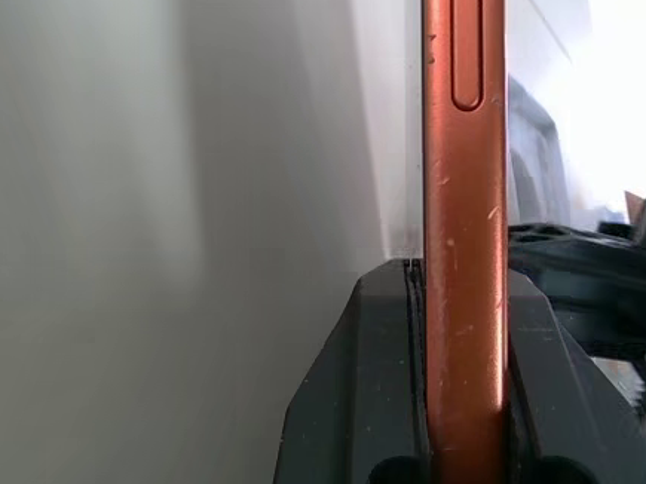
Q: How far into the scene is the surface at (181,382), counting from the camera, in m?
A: 0.087 meters
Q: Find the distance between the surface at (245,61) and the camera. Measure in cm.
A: 11.0 centimeters
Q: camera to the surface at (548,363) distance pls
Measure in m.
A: 0.065 meters
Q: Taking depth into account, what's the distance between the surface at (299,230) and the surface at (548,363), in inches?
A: 2.3 inches
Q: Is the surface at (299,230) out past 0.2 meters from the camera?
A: no
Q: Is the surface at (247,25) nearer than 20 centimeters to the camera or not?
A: yes
